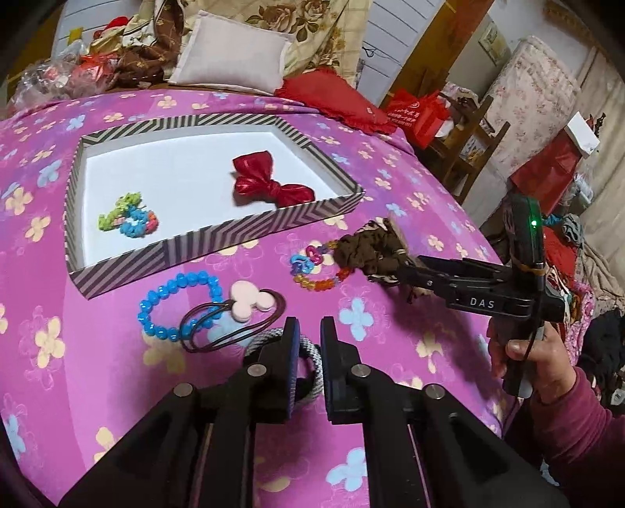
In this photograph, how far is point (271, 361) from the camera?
0.083m

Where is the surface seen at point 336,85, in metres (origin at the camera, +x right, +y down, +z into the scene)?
(0.082, -0.606, 0.660)

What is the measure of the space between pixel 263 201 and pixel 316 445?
0.243 m

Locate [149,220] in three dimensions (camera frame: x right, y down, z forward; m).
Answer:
(-0.146, -0.038, 0.177)

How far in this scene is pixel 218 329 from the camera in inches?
6.40

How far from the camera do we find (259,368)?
0.076 meters

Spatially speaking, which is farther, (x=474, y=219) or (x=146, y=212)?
(x=474, y=219)

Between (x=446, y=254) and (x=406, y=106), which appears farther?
(x=406, y=106)

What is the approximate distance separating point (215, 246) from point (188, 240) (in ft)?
0.108

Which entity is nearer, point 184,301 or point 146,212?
point 184,301

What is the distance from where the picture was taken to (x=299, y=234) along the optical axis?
258mm

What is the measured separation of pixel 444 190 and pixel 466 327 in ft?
1.712

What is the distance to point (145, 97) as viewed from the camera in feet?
1.117

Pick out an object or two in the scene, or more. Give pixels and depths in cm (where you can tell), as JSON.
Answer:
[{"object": "pink mouse-shaped hair tie", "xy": [246, 301]}, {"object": "blue bead bracelet", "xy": [156, 313]}, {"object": "multicolour bead bracelet", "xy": [313, 270]}, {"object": "small colourful tie", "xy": [129, 219]}, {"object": "striped box", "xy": [219, 242], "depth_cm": 19.0}, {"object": "red bow", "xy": [267, 182], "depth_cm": 25.6}]

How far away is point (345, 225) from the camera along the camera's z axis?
0.988 ft

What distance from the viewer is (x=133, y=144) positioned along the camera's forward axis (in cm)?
23.1

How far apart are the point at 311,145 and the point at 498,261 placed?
0.577 m

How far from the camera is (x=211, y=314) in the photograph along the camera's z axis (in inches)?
6.10
